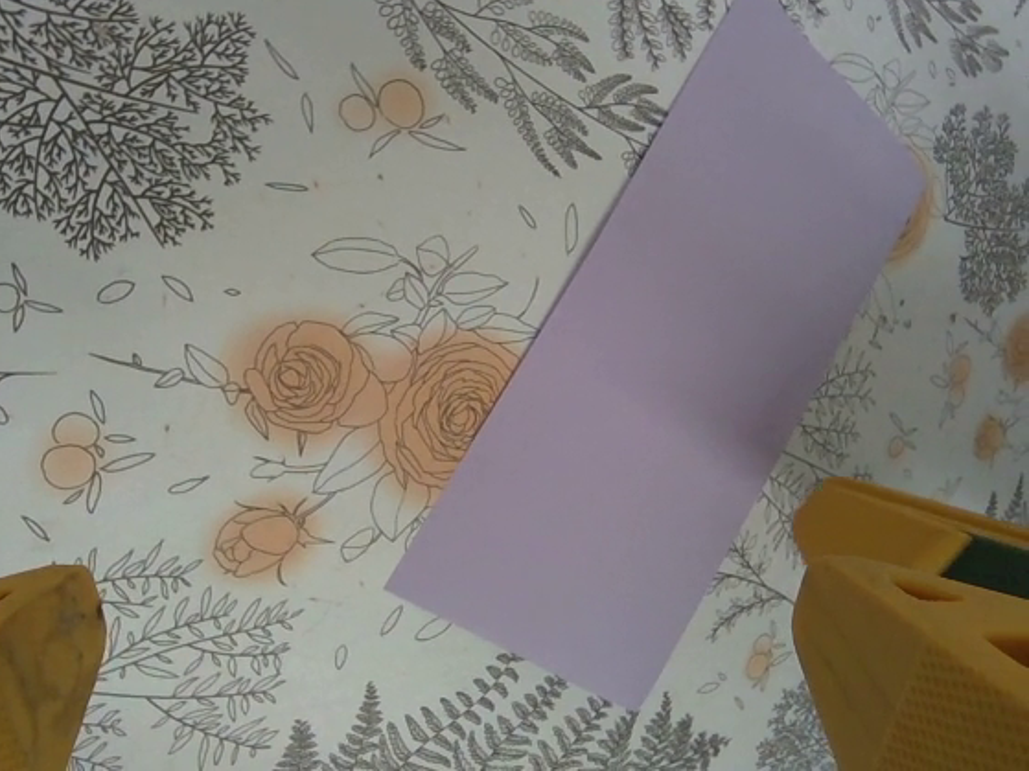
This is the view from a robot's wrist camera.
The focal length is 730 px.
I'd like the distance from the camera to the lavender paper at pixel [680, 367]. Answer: About 21.4 centimetres from the camera.
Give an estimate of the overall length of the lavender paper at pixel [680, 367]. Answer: It's 20.0 centimetres long.
